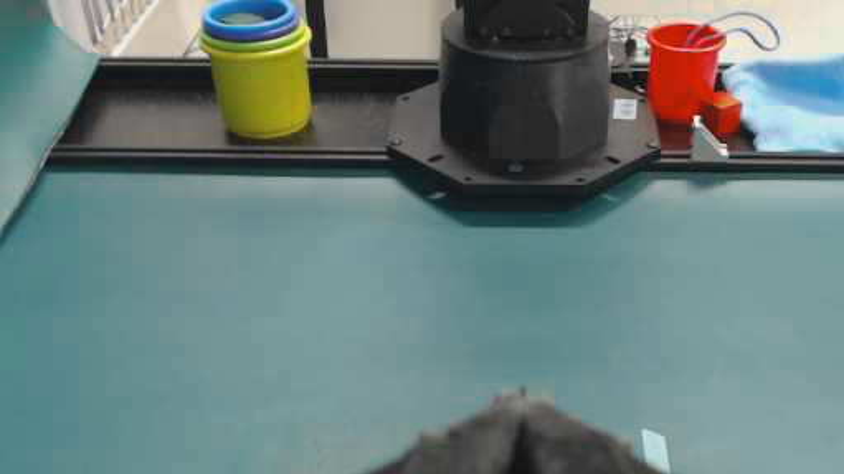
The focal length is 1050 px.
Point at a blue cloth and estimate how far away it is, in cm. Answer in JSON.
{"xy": [826, 98], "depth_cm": 100.9}
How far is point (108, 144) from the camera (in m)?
0.945
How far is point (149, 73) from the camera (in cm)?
108.1
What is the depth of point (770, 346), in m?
0.670
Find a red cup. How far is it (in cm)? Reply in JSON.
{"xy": [681, 70], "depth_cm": 94.8}
